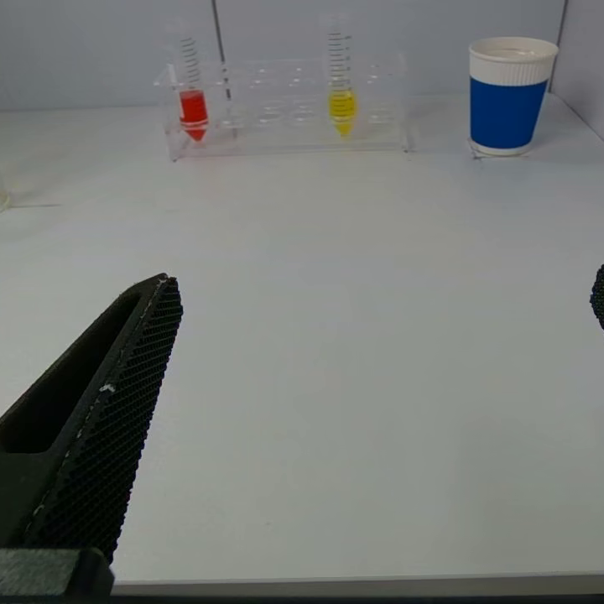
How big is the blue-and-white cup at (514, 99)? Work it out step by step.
True size ≈ 11.1 cm
Edge pixels: (514, 37), (514, 154)
Size in the image = 154 − 37 = 117 px
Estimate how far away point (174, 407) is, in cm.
28.7
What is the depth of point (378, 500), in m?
0.239
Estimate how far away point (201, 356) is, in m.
0.317
